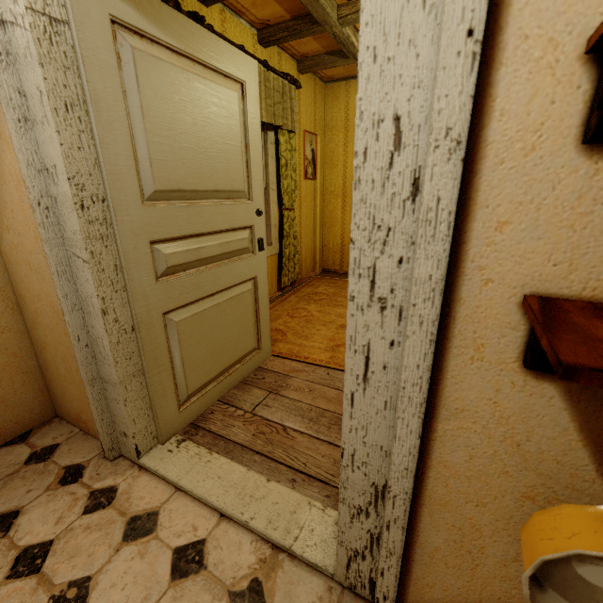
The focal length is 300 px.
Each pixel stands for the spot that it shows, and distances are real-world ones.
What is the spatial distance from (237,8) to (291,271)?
2761mm

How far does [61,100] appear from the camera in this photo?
107 cm

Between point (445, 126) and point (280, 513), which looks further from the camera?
point (280, 513)

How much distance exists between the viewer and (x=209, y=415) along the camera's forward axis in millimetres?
1943

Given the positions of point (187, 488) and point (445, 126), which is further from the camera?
point (187, 488)

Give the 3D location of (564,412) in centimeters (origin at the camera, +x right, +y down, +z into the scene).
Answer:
(53, 22, 60)

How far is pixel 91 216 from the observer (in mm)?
1211

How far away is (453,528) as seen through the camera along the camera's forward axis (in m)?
0.81

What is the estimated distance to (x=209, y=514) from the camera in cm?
134

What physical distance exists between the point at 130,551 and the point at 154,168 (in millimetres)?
1621

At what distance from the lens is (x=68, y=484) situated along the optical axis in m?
1.48

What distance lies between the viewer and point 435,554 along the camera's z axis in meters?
0.86

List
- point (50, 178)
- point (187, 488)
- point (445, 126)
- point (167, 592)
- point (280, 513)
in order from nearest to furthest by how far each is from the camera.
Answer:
point (445, 126), point (167, 592), point (50, 178), point (280, 513), point (187, 488)

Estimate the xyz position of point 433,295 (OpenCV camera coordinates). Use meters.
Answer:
(0.26, -0.01, 0.59)

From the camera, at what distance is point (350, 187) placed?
4828 mm

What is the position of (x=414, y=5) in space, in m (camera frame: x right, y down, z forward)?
(0.19, -0.51, 0.52)

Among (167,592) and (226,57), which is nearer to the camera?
(167,592)

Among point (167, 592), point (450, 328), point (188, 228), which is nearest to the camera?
point (450, 328)

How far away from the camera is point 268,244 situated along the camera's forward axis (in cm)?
393

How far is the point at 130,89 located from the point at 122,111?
0.37ft

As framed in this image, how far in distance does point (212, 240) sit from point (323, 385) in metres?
1.28

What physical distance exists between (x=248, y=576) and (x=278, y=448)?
60 centimetres

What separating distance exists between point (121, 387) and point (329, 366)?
58.8 inches
